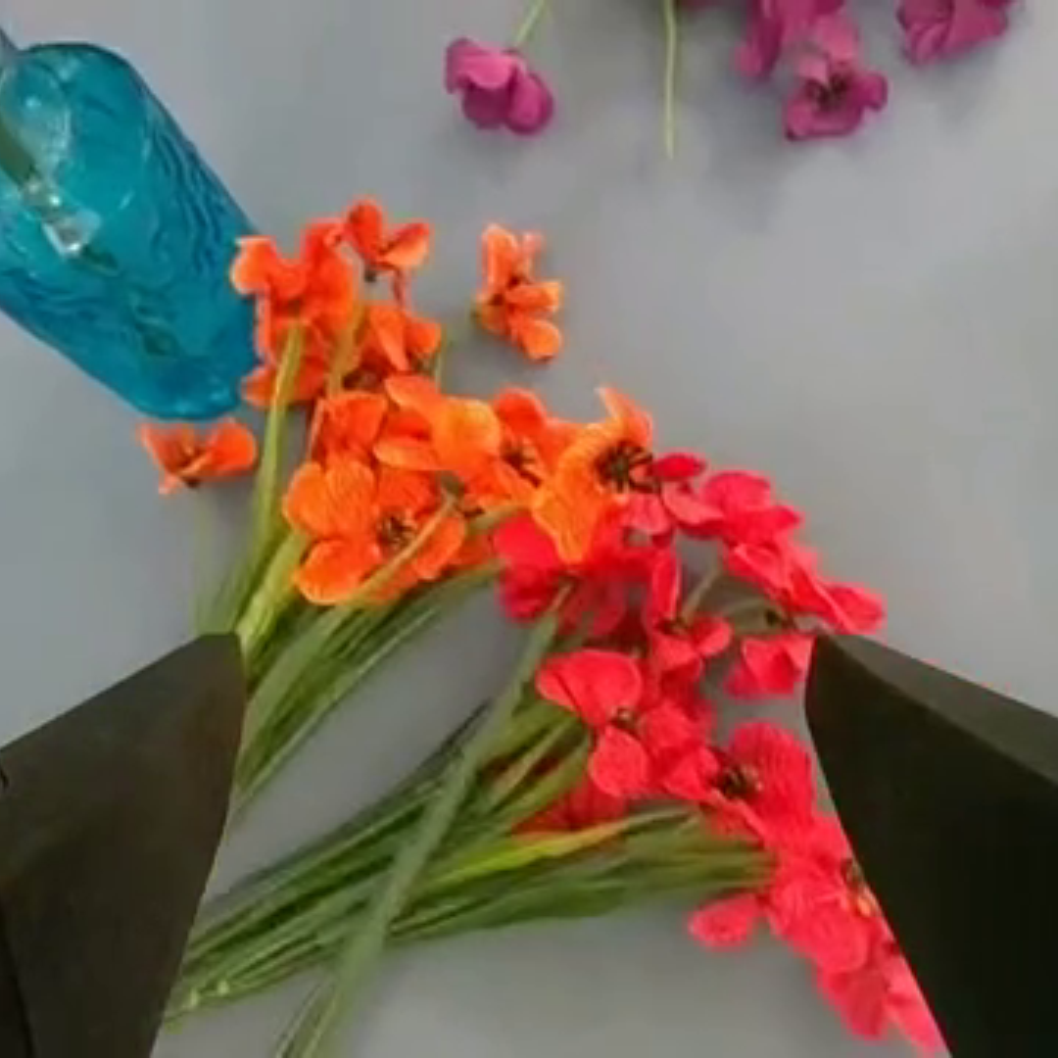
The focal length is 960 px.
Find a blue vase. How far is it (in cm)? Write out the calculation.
Location: (74, 216)
Endpoints: (9, 313), (159, 103)
Size in pixels = sqrt((159 - 9)**2 + (313 - 103)**2) = 258 px
True size ~ 5.8 cm
Distance from the camera = focal length * true size / size in pixels = 960 * 5.8 / 258 = 21.6 cm
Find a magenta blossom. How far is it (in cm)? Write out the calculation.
Location: (495, 83)
Endpoints: (444, 76), (550, 101)
Size in pixels = sqrt((550 - 444)**2 + (101 - 76)**2) = 109 px
True size ~ 3.1 cm
Distance from the camera = focal length * true size / size in pixels = 960 * 3.1 / 109 = 27.3 cm
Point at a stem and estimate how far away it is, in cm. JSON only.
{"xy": [324, 1015], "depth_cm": 21.1}
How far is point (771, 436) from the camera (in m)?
0.240
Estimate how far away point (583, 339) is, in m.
0.260
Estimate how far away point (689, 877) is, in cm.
19.6
